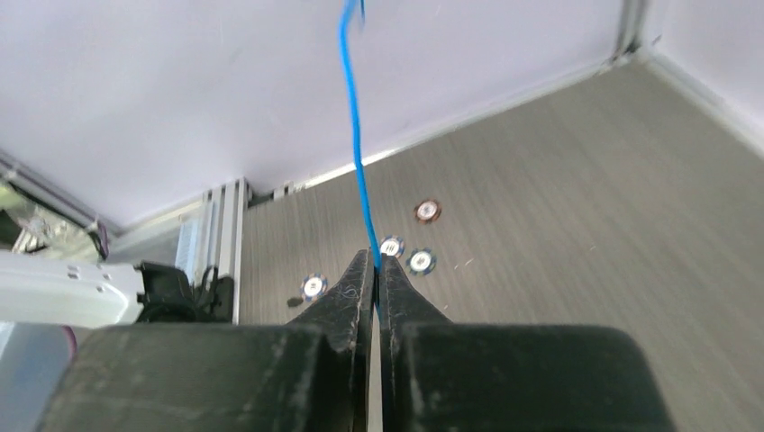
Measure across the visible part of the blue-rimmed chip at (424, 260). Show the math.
True size ≈ 4.0 cm
Edge pixels: (406, 264), (436, 259)
Size in the image = √((436 − 406)² + (264 − 259)²) = 30 px
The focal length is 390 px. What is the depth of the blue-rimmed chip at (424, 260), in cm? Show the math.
Distance from the camera = focal length × true size / size in the image = 390 × 4.0 / 30 = 52.0 cm
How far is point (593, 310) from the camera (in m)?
0.419
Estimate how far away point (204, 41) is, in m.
0.545
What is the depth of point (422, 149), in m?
0.642
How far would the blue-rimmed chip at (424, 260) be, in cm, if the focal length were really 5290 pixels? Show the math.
Distance from the camera = focal length × true size / size in the image = 5290 × 4.0 / 30 = 705.3 cm
